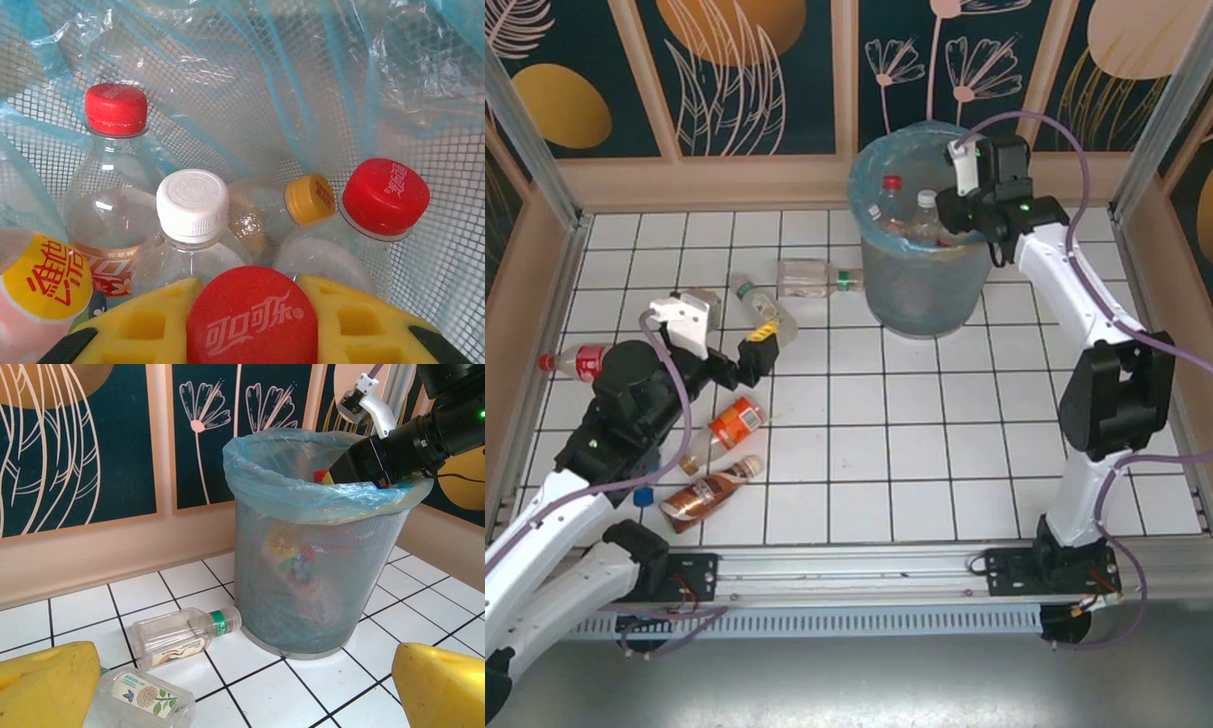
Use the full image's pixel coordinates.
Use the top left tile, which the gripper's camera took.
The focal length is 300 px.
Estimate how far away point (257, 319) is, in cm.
6.2
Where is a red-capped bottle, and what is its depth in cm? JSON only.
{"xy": [250, 322], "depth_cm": 6.2}
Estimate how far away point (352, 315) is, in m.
0.07
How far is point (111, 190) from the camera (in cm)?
18.4
